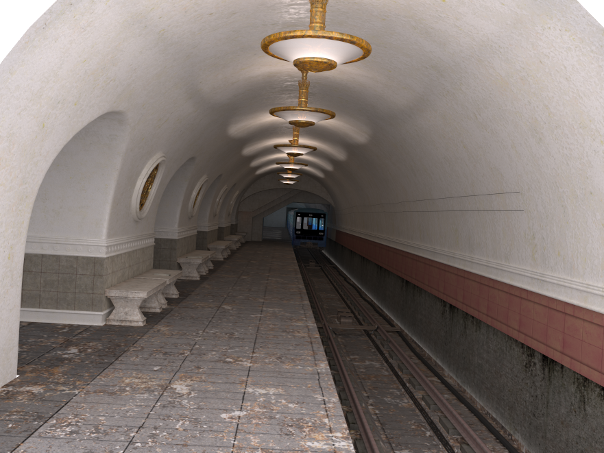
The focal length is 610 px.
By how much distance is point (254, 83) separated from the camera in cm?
1009

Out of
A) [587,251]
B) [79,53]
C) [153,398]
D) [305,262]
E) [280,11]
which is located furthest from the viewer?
[305,262]

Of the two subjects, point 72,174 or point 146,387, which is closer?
point 146,387

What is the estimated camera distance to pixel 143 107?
7726 millimetres

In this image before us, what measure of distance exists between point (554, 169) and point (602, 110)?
4.48 ft

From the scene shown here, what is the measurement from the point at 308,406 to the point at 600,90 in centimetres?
368

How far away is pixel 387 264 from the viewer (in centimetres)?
1753

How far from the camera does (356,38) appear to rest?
515cm

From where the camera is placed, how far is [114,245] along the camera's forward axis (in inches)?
357

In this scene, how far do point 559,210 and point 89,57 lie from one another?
502cm

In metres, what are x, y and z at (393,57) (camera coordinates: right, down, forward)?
(1.17, -2.16, 7.76)

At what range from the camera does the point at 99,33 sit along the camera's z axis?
5185 mm

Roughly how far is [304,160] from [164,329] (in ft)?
56.0

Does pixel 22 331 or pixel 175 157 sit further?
pixel 175 157

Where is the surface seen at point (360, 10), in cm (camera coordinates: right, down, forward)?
(63, -233, 653)

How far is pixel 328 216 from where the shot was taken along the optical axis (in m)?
40.0

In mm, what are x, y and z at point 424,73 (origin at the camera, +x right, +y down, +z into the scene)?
(1561, -1946, 7741)

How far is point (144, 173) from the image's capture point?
31.8 feet

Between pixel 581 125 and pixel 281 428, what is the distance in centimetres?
376

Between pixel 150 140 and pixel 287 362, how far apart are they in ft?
13.4

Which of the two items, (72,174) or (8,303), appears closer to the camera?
(8,303)

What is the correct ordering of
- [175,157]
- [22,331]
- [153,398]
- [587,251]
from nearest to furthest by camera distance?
[153,398]
[587,251]
[22,331]
[175,157]

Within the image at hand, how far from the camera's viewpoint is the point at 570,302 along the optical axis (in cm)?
643
